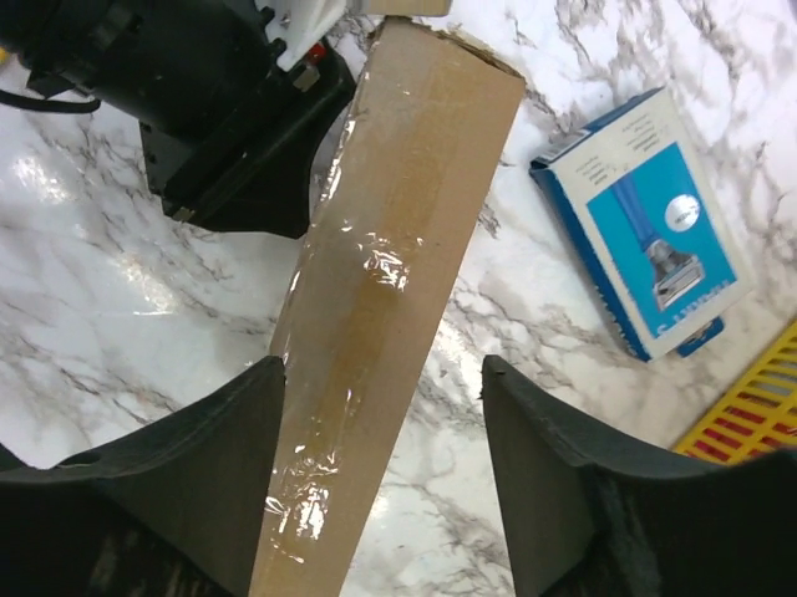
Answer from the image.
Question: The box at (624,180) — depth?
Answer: 37.6 cm.

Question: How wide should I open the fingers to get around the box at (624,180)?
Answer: 12.1 cm.

